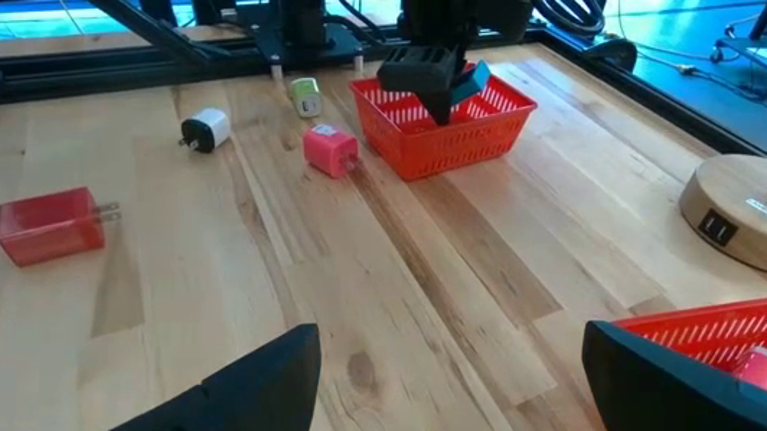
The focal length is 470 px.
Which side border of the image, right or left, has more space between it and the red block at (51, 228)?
right

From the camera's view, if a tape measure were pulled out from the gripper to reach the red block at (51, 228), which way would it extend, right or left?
left

